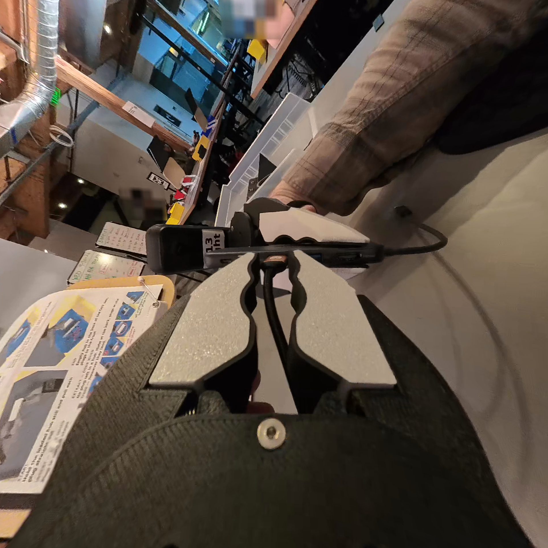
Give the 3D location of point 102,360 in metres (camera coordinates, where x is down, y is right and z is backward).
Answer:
(0.131, -0.259, -0.348)

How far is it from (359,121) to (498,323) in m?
0.220

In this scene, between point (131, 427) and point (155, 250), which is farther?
point (155, 250)

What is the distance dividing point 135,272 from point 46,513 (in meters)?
1.600

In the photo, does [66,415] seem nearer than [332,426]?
No

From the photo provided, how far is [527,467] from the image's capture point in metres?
0.146

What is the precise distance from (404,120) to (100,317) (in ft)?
1.664

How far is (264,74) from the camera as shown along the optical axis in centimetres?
141.0

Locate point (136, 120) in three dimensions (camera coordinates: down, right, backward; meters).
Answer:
(-2.518, -2.270, -3.773)

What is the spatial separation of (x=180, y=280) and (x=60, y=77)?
11.444 ft

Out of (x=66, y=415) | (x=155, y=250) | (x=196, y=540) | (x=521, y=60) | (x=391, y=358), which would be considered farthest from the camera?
(x=66, y=415)

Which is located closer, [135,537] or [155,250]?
[135,537]

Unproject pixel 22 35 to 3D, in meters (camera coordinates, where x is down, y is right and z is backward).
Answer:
(-2.924, -3.078, -2.803)

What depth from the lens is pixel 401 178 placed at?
30.0 centimetres

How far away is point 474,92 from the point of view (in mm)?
244

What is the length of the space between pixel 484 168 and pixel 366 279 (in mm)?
156

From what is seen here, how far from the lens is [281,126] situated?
1.677ft

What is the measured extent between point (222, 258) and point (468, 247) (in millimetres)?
223

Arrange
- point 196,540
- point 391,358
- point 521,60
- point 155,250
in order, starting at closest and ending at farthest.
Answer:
point 196,540
point 391,358
point 155,250
point 521,60

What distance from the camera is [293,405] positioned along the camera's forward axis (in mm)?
308

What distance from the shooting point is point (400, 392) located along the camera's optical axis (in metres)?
0.060

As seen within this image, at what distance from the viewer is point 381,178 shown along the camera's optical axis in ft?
0.940

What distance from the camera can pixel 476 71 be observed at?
0.214 meters
